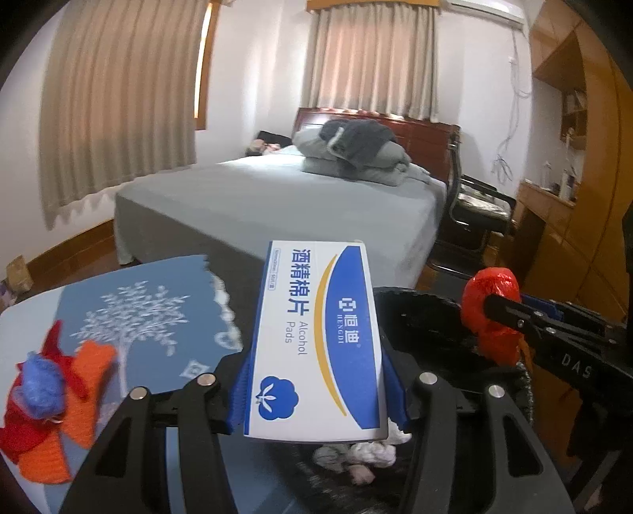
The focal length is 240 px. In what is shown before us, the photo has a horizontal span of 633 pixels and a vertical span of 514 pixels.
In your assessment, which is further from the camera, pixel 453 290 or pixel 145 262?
pixel 453 290

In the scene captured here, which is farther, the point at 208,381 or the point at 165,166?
the point at 165,166

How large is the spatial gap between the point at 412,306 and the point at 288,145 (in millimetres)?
2700

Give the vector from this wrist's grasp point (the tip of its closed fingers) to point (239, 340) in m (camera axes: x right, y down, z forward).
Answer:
(-0.103, 0.060, 0.176)

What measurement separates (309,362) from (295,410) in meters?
0.021

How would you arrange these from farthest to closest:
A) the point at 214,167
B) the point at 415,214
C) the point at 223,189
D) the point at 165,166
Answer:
the point at 165,166
the point at 214,167
the point at 223,189
the point at 415,214

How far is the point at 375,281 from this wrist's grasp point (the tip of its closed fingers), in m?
0.406

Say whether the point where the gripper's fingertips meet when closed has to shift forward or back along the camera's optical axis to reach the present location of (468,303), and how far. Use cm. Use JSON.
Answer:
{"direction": "forward", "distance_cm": 2.9}

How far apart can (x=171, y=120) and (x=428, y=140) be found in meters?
2.328

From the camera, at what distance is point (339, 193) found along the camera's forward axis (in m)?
1.059

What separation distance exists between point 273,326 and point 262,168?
5.395 ft

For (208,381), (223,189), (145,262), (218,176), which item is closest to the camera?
(208,381)

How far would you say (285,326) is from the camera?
0.344 ft

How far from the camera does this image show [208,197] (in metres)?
0.910

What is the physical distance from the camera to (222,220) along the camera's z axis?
0.719 meters

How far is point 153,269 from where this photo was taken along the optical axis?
0.373m

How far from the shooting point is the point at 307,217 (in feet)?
2.447

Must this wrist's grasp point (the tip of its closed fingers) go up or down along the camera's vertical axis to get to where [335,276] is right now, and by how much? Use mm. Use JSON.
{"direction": "up", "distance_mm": 31}

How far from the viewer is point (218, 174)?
1.323m

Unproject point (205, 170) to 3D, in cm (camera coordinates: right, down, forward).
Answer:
(-76.0, -67.8, 143.4)

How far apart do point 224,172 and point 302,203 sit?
0.802m

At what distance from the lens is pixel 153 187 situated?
1047 mm

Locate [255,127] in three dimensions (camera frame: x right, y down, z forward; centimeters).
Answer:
(-75.5, -177.5, 257.6)

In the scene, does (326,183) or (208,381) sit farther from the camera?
(326,183)

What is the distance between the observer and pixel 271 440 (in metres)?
0.074

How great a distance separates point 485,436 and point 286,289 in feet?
0.348

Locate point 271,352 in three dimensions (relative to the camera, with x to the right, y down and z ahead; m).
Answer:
(-0.019, 0.034, 0.096)
